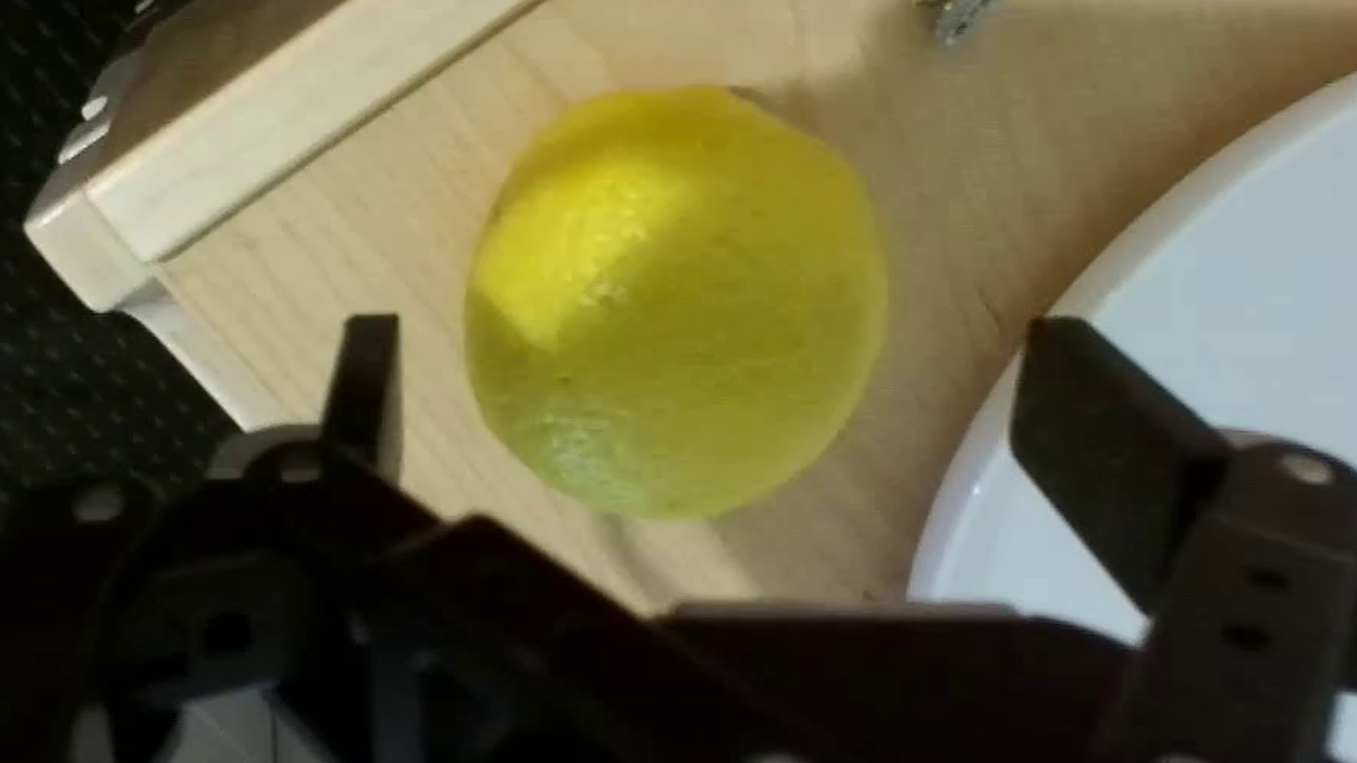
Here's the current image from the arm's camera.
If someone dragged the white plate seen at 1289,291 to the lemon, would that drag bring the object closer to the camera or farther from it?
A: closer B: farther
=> A
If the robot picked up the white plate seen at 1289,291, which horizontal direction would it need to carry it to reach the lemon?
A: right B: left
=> B
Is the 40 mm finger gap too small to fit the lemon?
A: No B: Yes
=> B
